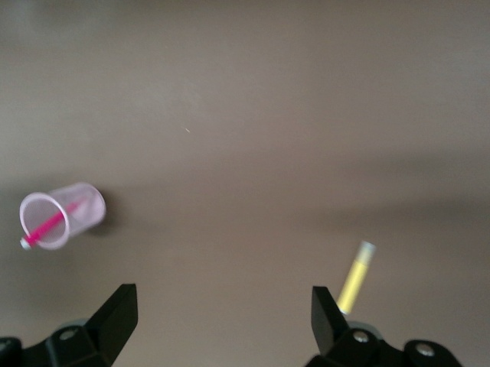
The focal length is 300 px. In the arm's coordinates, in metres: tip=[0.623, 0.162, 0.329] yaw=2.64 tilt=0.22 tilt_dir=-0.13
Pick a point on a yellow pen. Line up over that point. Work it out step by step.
Yellow pen: at (360, 267)
Where the gripper would land: (280, 181)
Offset right in the picture: about 0.135 m
Offset up in the picture: about -0.144 m
Picture right, in the arm's axes = (cos(yaw), sin(yaw)) = (cos(2.64), sin(2.64)) = (-0.877, 0.481)
Picture up, in the arm's axes = (-sin(yaw), cos(yaw)) = (-0.481, -0.877)
Move = offset right * picture right + offset up * picture up = 0.135 * (-0.877, 0.481) + (-0.144) * (-0.481, -0.877) = (-0.049, 0.191) m
New position = tip + move = (0.623, 0.162) + (-0.049, 0.191) = (0.574, 0.353) m
Distance to move = sqrt((-0.049)^2 + 0.191^2) = 0.197 m
Lined up before moving (within 0.02 m)? 0.197 >= 0.02, so no
